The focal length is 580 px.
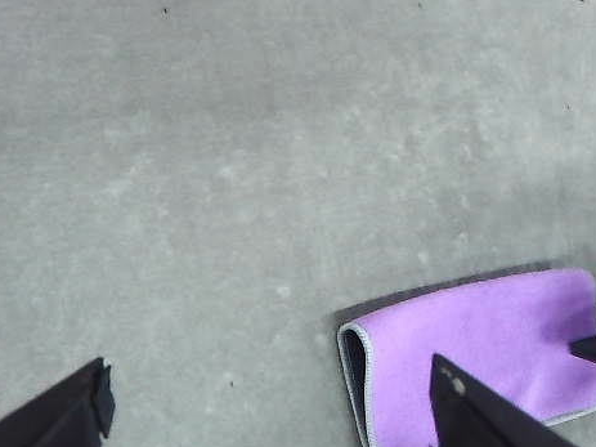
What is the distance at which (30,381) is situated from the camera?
31.0cm

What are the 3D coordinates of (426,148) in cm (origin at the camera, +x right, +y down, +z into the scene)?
(10.4, -6.1, 48.3)

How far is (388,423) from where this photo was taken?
39.0 centimetres

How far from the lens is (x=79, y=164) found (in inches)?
13.48

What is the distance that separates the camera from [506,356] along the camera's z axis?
463 mm

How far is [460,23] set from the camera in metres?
0.526

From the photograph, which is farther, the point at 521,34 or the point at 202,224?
the point at 521,34

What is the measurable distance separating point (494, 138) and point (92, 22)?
34.5cm

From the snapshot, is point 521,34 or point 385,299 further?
point 521,34

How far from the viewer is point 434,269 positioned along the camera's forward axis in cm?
46.6

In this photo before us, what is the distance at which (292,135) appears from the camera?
421 millimetres

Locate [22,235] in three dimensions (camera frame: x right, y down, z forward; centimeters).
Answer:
(-15.4, 0.6, 32.1)

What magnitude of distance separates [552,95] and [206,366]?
1.389ft

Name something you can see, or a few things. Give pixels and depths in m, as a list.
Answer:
- cloth (485, 352): 0.448 m

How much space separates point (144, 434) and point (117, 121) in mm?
189

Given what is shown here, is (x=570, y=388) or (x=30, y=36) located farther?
(x=570, y=388)

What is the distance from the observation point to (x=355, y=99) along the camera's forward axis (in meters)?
0.455

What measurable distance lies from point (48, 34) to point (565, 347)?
456 millimetres
